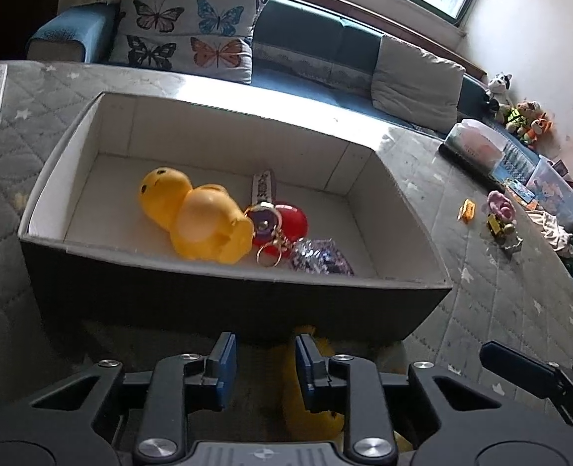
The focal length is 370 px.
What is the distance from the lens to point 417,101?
6.266ft

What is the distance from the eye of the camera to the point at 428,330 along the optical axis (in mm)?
307

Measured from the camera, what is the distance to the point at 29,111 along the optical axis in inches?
13.43

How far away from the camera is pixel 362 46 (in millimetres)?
1799

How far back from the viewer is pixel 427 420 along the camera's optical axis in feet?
0.234

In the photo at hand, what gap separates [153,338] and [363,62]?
1.988 m

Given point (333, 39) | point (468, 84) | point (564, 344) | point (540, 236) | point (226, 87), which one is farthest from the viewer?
point (468, 84)

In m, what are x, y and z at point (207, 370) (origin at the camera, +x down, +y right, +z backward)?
(0.040, -0.023, -0.100)

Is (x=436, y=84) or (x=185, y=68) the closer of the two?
(x=185, y=68)

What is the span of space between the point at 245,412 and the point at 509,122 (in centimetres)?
248.3

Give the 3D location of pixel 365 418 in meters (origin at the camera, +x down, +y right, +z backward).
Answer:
(0.038, 0.017, -0.069)

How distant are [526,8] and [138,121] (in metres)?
2.903

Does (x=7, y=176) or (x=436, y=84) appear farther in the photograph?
(x=436, y=84)

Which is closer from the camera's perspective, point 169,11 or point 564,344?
point 564,344

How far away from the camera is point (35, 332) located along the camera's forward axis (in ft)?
0.604

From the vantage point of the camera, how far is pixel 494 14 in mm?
2169

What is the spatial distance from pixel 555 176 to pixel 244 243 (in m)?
2.033

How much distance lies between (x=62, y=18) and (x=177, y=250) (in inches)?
50.35

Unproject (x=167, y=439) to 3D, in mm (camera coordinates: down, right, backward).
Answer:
(39, -22, -59)

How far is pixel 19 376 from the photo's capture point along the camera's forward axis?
160mm

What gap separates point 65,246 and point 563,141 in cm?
249.6

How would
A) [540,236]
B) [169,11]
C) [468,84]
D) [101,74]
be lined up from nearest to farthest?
[101,74]
[540,236]
[169,11]
[468,84]

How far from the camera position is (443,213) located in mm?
484
